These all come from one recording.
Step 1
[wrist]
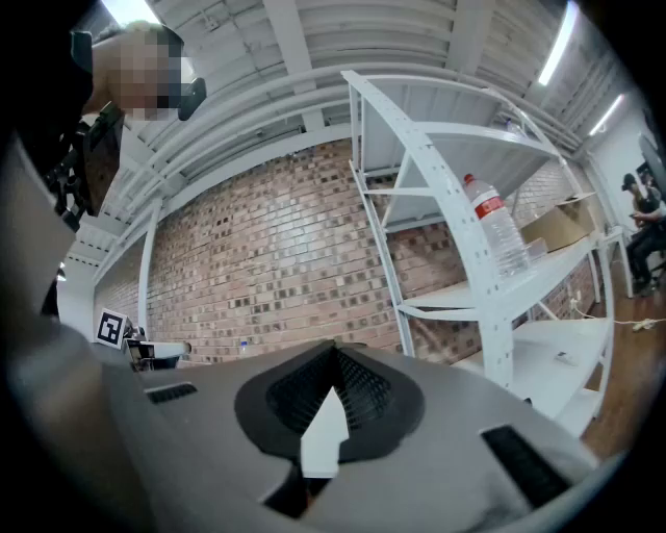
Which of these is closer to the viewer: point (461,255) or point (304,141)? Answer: point (461,255)
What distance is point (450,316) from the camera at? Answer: approximately 30.6 centimeters
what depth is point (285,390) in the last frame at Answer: approximately 5.5 centimeters
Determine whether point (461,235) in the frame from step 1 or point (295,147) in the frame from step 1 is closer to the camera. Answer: point (461,235) in the frame from step 1
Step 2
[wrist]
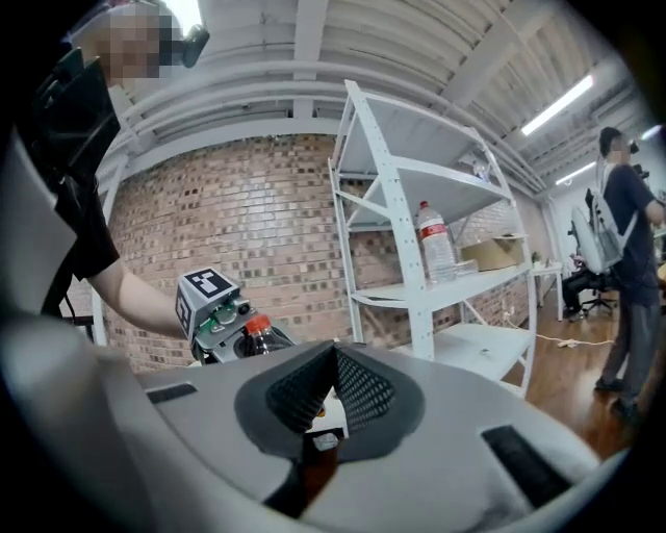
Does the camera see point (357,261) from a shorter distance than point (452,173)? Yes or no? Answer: no
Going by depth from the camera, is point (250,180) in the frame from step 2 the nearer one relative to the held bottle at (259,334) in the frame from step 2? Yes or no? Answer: no
